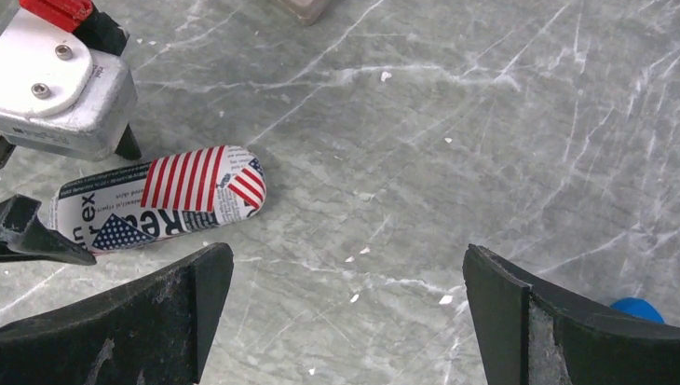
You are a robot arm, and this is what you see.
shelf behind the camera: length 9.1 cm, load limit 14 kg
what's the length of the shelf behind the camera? 9.1 cm
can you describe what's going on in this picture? a grey marble-look surface is seen from above, with two black gripper fingers reaching in from the bottom corners. on the left, a rounded, printed object lies next to a grey and white mechanical device with black fingers. most of the surface is bare apart from a few small pale specks, and a bit of something blue shows at the lower right.
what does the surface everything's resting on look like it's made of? it looks like grey marble or a marble-patterned material with white veins.
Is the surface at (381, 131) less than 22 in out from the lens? yes
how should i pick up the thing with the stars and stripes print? grip it gently around the middle
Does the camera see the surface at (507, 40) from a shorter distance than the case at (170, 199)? no
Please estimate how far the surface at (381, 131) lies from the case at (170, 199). 6.8 in or so.
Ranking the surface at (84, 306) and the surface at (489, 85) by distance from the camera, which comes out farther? Looks like the surface at (489, 85).
